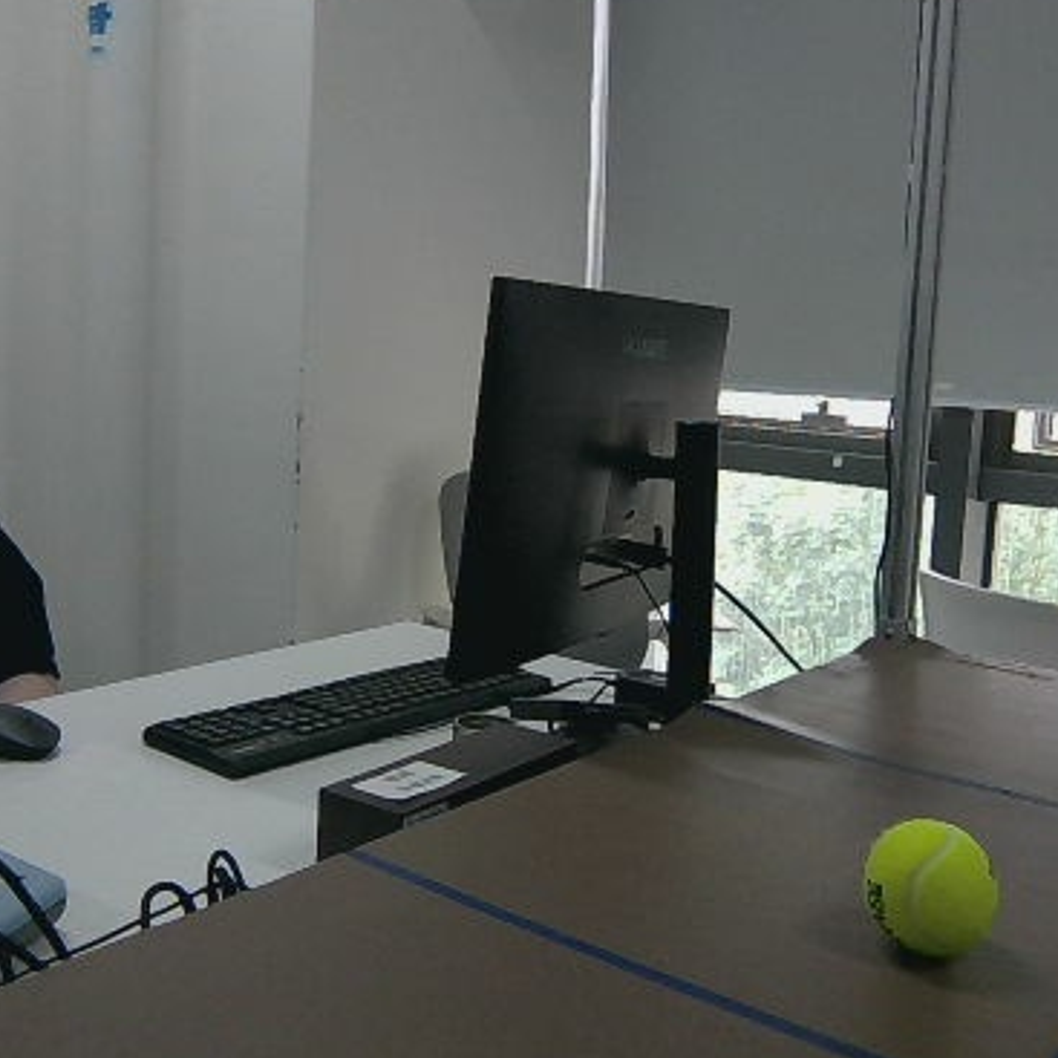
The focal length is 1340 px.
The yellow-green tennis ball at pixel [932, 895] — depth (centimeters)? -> Maybe 67.6 centimeters.
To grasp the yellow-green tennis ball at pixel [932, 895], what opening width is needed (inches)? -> It's about 2.6 inches across.
